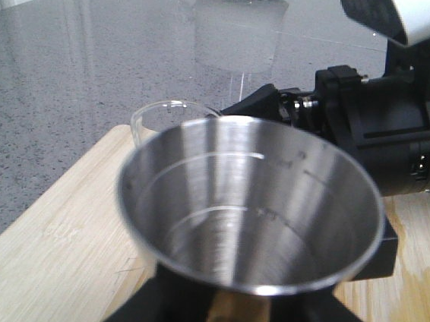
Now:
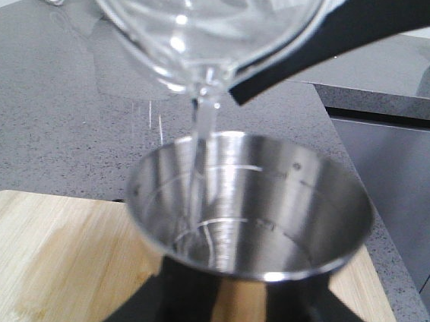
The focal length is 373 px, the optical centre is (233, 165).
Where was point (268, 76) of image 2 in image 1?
moved
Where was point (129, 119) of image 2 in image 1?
[232, 78]
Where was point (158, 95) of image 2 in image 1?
[260, 59]
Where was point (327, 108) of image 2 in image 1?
out of view
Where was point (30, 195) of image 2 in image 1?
[145, 131]
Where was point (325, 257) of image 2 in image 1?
on the gripper
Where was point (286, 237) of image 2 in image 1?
moved
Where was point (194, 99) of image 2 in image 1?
moved
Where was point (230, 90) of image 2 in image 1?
moved
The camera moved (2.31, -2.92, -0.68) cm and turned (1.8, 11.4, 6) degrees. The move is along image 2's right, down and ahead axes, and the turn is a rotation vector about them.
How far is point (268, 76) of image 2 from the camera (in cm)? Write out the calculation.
Match in image 1: it moved, so can't triangulate
Depth by eye ≈ 9.0 cm
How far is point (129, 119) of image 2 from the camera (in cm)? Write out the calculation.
Match in image 1: (232, 78)
Lens distortion: small
Without the rotation = (232, 78) rotated by (-1.8, -11.4, -6) degrees = (148, 93)
Shift in y = 93 − 119 = -26 px
Pixels from centre = 93 − 165 = -72 px
Depth = (focal length × move down − pixels from centre × move ahead) ÷ shift = (373 × (-2.92) − (-72) × (-0.68)) ÷ (-26) = (-1089.16 − 48.96) ÷ (-26) = -1138.12 ÷ (-26) = 43.8 cm
